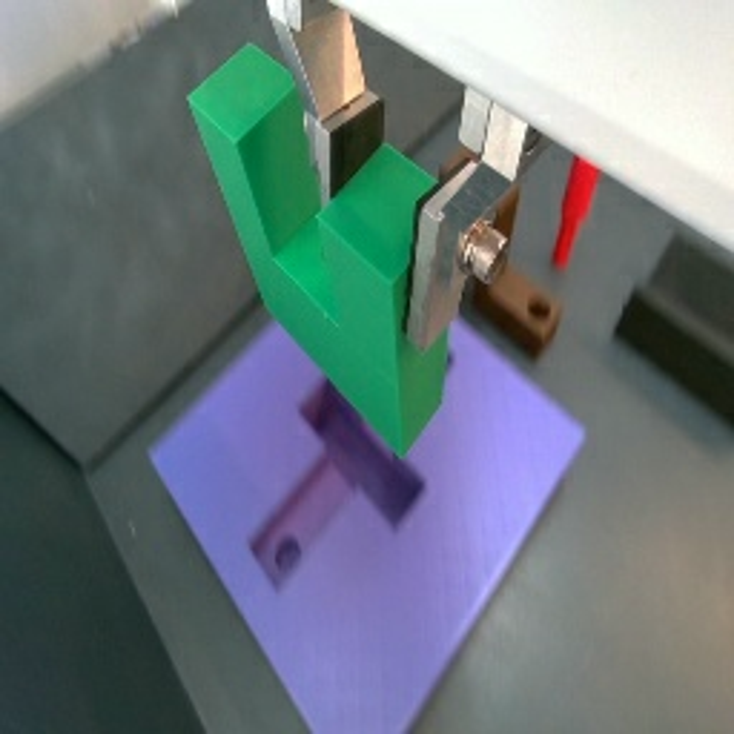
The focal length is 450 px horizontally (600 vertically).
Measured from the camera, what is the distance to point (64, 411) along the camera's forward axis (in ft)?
1.269

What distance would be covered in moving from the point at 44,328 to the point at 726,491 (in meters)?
0.558

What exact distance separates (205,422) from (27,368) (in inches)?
6.40

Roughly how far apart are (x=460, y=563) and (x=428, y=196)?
0.219 m

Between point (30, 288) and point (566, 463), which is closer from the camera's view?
point (566, 463)

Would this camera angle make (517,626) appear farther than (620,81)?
Yes

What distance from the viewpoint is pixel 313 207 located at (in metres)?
0.200

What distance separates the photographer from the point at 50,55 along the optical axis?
703mm

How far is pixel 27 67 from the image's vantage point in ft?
2.269

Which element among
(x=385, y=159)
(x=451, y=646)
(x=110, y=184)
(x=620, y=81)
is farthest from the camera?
(x=110, y=184)

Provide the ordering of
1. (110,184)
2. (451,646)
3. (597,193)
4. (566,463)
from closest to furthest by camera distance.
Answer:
(451,646)
(566,463)
(110,184)
(597,193)

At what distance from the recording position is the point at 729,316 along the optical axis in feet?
1.269

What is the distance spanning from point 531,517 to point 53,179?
423 mm

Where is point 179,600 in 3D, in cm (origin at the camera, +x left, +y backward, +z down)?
(14.0, -34.8, 13.5)

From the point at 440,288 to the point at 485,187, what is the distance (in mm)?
24

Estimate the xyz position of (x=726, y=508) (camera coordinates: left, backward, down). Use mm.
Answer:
(-279, -337, 79)

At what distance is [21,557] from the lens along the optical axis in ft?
0.908

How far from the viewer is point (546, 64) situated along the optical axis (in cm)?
6.9

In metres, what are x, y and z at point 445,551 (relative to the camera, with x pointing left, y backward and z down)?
(-0.057, -0.293, 0.089)

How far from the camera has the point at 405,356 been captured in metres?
0.157

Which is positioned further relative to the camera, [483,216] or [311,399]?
[311,399]

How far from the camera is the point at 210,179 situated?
42.9 centimetres

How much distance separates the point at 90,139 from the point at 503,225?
35.3 centimetres
